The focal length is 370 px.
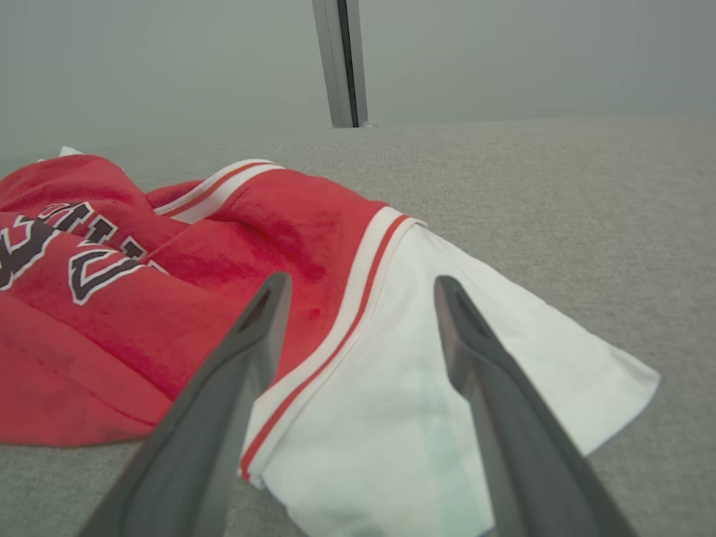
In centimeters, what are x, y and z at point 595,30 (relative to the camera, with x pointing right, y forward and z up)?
(34.4, 50.4, 34.6)

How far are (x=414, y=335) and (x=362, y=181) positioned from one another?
151 mm

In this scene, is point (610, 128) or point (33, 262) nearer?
point (33, 262)

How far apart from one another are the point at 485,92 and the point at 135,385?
24.83 inches

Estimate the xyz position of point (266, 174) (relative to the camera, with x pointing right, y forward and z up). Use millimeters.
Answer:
(-48, 194, 50)

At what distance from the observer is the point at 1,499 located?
5.13 inches

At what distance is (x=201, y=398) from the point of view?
0.068 meters

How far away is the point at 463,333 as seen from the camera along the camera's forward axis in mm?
86

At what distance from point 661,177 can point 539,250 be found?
124mm

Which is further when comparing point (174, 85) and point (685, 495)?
point (174, 85)

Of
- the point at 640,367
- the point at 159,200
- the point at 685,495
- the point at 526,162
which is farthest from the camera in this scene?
the point at 526,162

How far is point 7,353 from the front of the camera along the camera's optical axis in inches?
6.21

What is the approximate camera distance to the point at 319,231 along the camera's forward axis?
0.174 metres

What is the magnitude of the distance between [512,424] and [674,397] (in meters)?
0.110

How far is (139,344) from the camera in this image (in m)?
0.150

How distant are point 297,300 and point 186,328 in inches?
1.89

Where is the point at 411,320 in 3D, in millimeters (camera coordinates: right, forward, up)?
(20, 141, -20)

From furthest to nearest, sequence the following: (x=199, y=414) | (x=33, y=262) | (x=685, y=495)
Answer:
(x=33, y=262) > (x=685, y=495) > (x=199, y=414)

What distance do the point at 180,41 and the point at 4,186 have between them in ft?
1.539

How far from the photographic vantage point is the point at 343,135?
0.345m

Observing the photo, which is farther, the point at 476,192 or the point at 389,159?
the point at 389,159

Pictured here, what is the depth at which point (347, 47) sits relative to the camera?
22.56 inches

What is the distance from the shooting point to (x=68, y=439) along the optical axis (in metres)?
0.138
